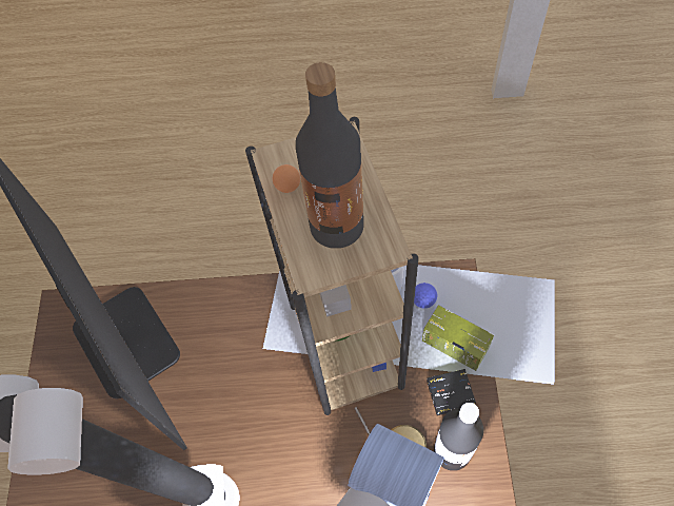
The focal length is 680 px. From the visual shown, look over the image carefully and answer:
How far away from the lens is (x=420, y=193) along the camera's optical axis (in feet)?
8.162

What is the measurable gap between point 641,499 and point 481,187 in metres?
1.149

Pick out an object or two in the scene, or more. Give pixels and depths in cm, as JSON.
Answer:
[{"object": "ball", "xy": [285, 178], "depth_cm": 95.5}, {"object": "bottle", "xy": [330, 164], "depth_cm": 77.2}, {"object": "box", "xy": [450, 391], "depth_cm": 140.0}]

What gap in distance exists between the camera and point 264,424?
1419 mm

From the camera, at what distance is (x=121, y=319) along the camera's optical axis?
153.7 centimetres

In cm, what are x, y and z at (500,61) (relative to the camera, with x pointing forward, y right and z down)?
(249.8, 60.3, -70.3)

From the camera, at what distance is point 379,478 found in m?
0.859

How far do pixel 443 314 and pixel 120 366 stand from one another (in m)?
0.651

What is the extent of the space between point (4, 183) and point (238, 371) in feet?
1.935

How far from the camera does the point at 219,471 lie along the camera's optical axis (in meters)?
1.269

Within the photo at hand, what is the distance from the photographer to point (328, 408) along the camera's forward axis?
137.8 cm

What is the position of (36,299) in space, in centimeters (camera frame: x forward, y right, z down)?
(237.1, -102.2, 16.0)

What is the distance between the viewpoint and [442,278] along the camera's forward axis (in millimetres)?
1550

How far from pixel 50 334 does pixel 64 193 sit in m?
1.167

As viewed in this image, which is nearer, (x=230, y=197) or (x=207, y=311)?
(x=207, y=311)

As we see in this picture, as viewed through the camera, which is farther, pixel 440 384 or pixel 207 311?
pixel 207 311

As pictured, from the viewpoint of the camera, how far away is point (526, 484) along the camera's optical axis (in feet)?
6.540

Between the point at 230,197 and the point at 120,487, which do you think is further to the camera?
the point at 230,197
